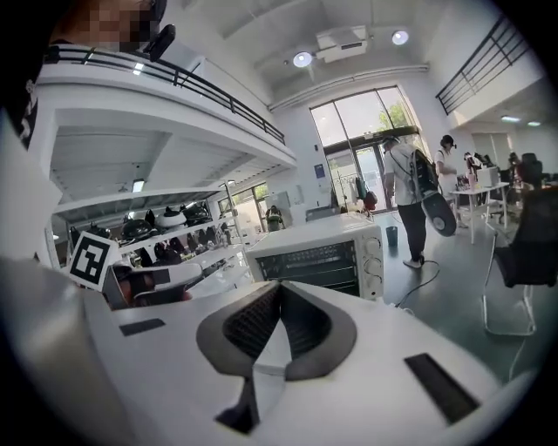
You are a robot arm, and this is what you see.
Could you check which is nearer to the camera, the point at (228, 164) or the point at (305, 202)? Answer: the point at (228, 164)
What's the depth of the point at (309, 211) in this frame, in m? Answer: approx. 4.25 metres
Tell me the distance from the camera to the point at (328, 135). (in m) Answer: approx. 3.91 metres
